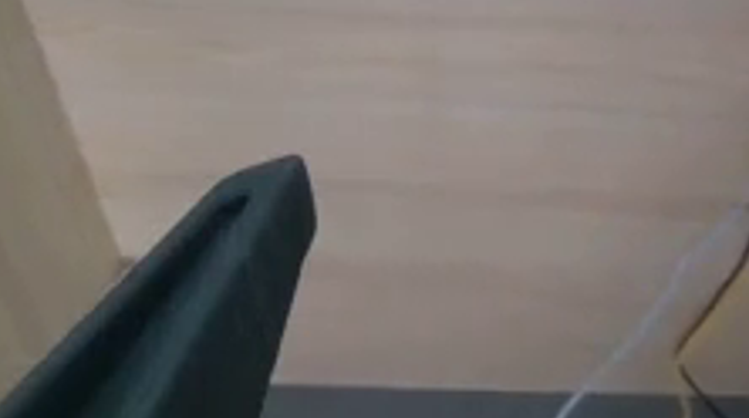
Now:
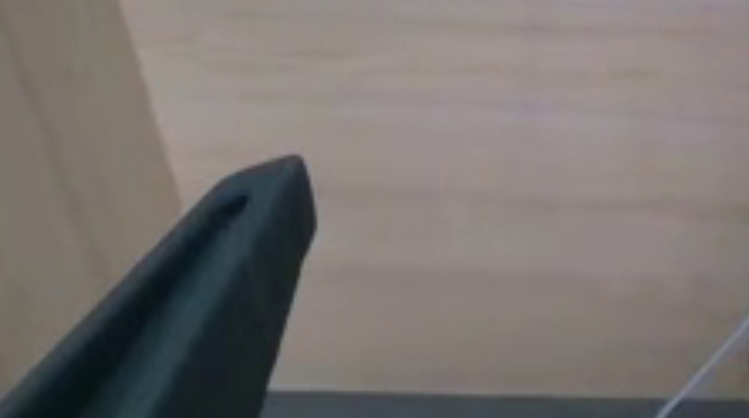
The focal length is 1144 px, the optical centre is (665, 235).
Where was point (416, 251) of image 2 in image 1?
[333, 242]
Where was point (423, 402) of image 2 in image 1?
[349, 395]
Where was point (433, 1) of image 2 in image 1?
out of view
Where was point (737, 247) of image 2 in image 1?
[654, 241]
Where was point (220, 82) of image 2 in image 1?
[125, 71]
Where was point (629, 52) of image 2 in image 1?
[532, 43]
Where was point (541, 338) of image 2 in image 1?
[465, 331]
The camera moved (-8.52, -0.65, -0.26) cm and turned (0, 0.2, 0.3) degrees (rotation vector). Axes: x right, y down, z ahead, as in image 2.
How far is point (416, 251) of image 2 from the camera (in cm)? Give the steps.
In image 1: (333, 242)
Lens distortion: small
Corrected for the turn = (333, 242) rotated by (0, -0.2, -0.3) degrees = (329, 244)
Disparity in x = 329 - 416 = -87 px
Pixels from centre = 329 - 665 = -336 px
Depth = (focal length × move right - pixels from centre × move ahead) / disparity = (1144 × (-8.52) - (-336) × (-0.26)) / (-87) = (-9746.88 - 87.36) / (-87) = -9834.24 / (-87) = 113.0 cm
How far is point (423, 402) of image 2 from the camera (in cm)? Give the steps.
In image 1: (349, 395)
Lens distortion: small
Corrected for the turn = (349, 395) rotated by (0, -0.2, -0.3) degrees = (346, 397)
Disparity in x = 346 - 423 = -77 px
Pixels from centre = 346 - 665 = -319 px
Depth = (focal length × move right - pixels from centre × move ahead) / disparity = (1144 × (-8.52) - (-319) × (-0.26)) / (-77) = (-9746.88 - 82.94) / (-77) = -9829.82 / (-77) = 127.7 cm
